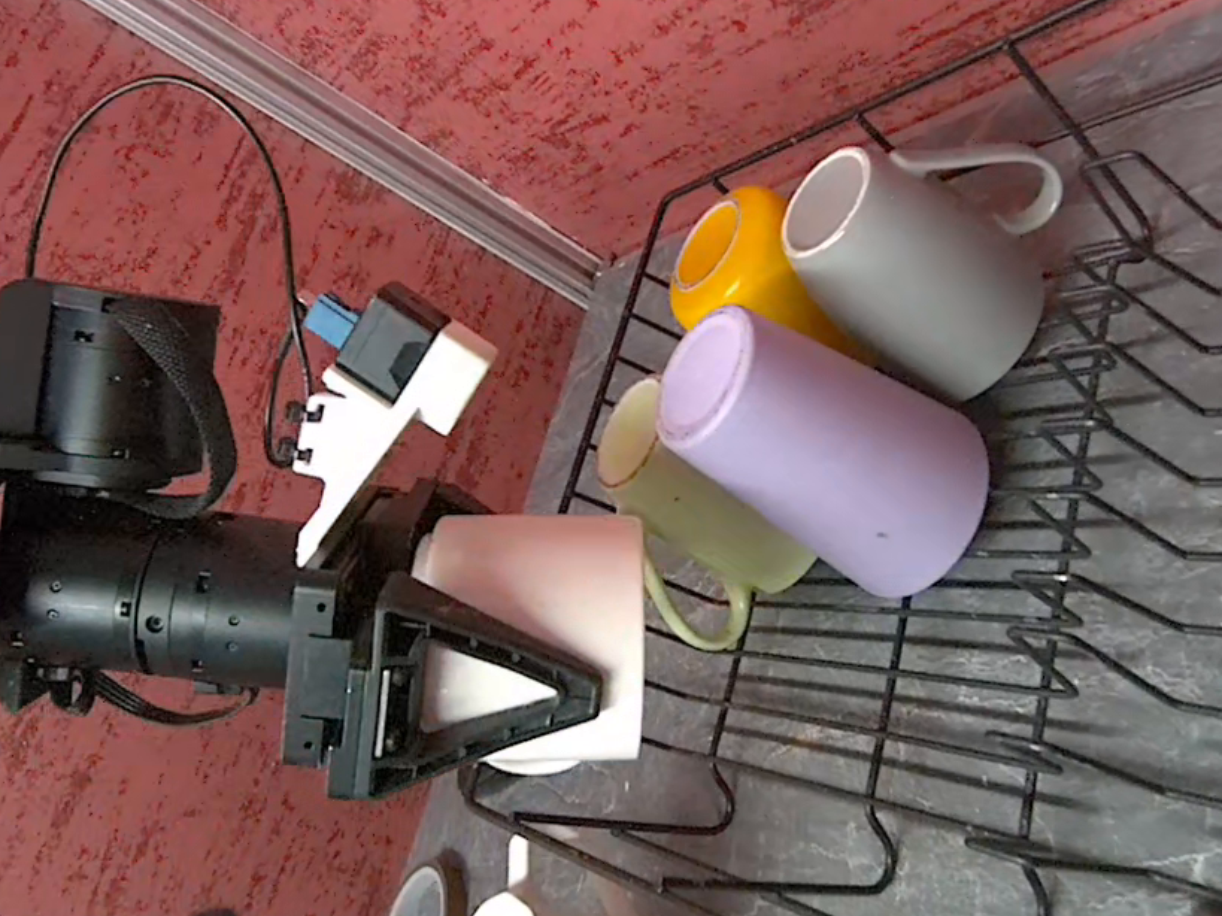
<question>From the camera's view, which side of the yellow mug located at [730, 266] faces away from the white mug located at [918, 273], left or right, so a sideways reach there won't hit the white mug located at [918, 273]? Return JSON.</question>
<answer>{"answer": "left"}</answer>
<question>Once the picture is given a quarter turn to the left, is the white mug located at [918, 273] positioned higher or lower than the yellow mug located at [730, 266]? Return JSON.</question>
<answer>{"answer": "higher"}</answer>
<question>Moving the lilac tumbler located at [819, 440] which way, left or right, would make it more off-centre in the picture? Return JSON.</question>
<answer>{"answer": "right"}</answer>
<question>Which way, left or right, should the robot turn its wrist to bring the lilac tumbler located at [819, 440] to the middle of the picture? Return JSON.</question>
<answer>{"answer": "right"}</answer>
